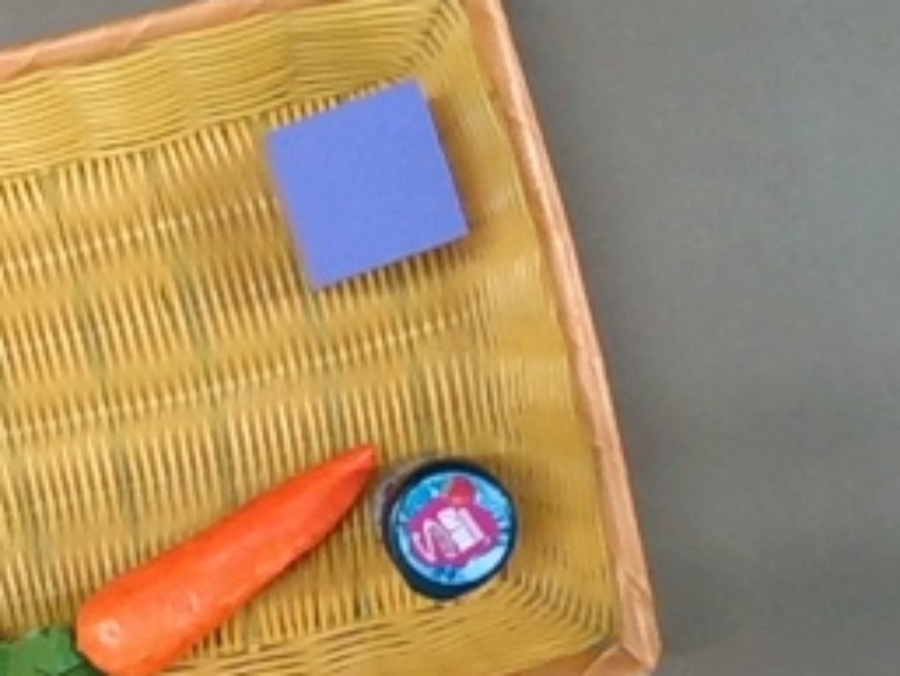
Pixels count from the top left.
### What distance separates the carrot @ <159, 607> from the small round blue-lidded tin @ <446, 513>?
roughly 12.6 cm

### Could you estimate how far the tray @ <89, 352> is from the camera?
Close to 56.9 cm.

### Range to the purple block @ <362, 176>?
50.2 cm from the camera.

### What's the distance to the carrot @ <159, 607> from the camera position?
53.9 cm, roughly.

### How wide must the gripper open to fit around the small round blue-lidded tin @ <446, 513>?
About 4.9 cm, judging by the image.

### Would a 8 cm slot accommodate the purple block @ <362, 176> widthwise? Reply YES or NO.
YES.

